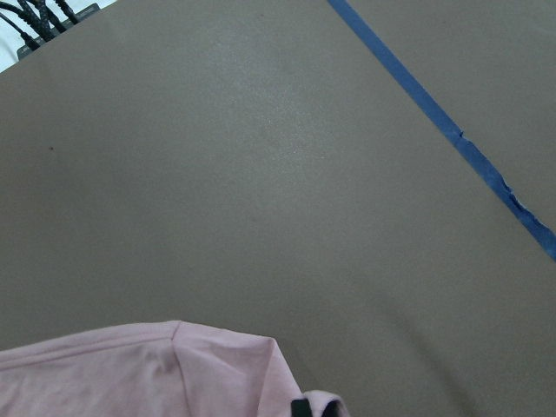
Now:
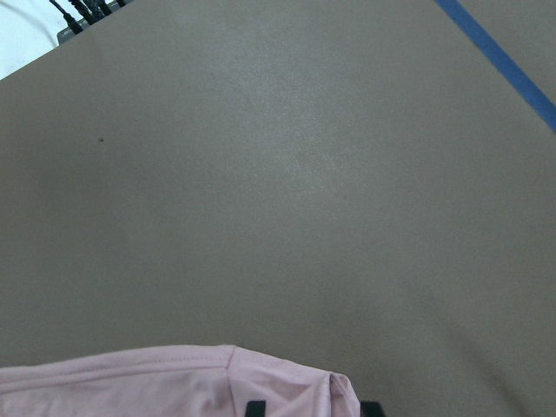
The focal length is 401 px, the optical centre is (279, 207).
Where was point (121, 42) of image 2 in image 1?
[68, 59]
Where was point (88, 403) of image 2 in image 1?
[55, 379]
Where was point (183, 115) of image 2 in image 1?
[127, 123]
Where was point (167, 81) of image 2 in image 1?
[111, 93]
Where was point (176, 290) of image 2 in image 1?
[127, 277]
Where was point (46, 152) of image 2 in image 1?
[5, 163]
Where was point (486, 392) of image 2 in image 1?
[387, 341]
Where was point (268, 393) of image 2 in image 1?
[208, 356]
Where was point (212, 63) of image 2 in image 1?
[151, 76]
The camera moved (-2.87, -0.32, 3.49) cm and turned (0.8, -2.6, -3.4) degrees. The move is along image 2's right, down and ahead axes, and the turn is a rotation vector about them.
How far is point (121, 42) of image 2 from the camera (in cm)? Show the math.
Match in image 1: (68, 59)
Lens distortion: small
Corrected for the turn = (68, 59) rotated by (-0.8, 2.6, 3.4) degrees = (100, 57)
Parallax in x = 100 - 121 = -21 px
Pixels from centre = 100 - 279 = -179 px
Depth = (focal length * move right - pixels from centre * move ahead) / parallax = (401 * (-2.87) - (-179) * 3.49) / (-21) = (-1150.87 - (-624.71)) / (-21) = -526.16 / (-21) = 25.1 cm
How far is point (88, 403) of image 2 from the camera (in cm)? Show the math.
Match in image 1: (55, 379)
Lens distortion: small
Corrected for the turn = (55, 379) rotated by (-0.8, 2.6, 3.4) degrees = (67, 369)
Parallax in y = 369 - 403 = -34 px
Pixels from centre = 369 - 207 = 162 px
Depth = (focal length * move down - pixels from centre * move ahead) / parallax = (401 * (-0.32) - 162 * 3.49) / (-34) = (-128.32 - 565.38) / (-34) = -693.7 / (-34) = 20.4 cm
